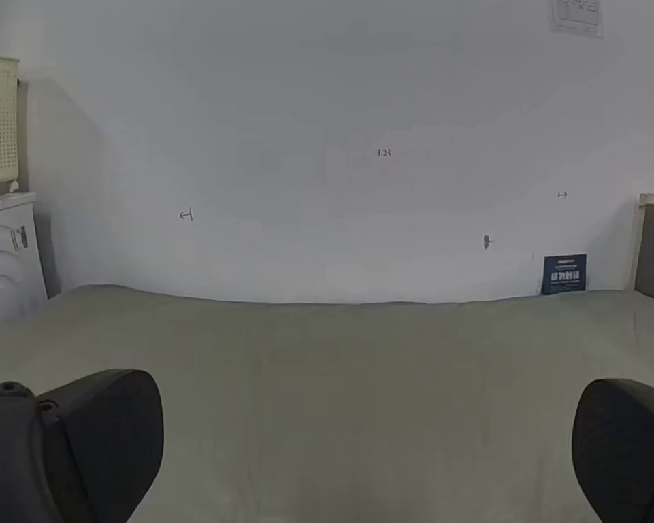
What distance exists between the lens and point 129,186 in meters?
1.20

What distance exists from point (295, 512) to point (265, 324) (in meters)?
0.62

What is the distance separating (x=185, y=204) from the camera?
119.6 centimetres

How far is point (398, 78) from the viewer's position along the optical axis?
3.412 feet

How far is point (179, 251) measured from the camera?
1243 millimetres

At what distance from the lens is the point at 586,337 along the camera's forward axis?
2.747ft

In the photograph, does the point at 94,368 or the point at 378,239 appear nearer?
the point at 94,368

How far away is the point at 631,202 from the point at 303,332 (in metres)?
1.21

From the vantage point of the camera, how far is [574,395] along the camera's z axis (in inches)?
25.14

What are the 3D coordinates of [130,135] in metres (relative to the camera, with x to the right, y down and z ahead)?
(-0.667, -0.393, 1.146)

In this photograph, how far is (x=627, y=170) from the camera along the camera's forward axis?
105.7 centimetres

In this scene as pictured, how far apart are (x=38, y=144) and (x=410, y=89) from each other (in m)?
1.37

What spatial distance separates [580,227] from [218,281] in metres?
1.24

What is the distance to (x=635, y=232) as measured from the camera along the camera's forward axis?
107.2 cm

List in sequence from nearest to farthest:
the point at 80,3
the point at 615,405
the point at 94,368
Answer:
the point at 615,405 → the point at 94,368 → the point at 80,3

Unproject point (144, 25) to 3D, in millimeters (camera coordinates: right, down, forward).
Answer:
(-632, -747, 1033)

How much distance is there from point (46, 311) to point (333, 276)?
93.0cm

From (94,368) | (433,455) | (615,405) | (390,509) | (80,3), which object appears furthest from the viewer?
(80,3)

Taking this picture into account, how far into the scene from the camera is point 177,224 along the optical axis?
1217 millimetres

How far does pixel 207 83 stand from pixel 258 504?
43.35 inches

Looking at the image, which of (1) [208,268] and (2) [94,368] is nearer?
(2) [94,368]

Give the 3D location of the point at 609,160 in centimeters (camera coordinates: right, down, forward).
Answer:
(96.6, -32.0, 105.4)
